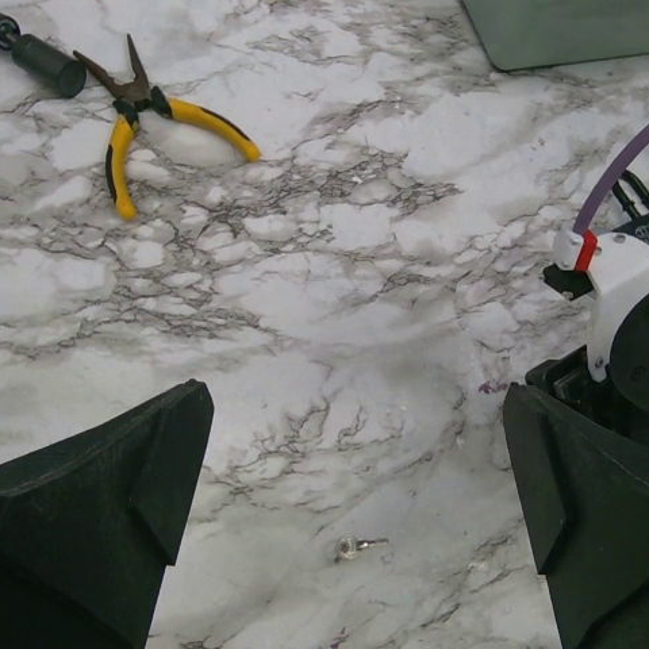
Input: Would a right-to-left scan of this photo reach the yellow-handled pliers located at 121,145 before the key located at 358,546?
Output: no
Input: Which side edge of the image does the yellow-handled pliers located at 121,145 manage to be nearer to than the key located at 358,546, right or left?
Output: left
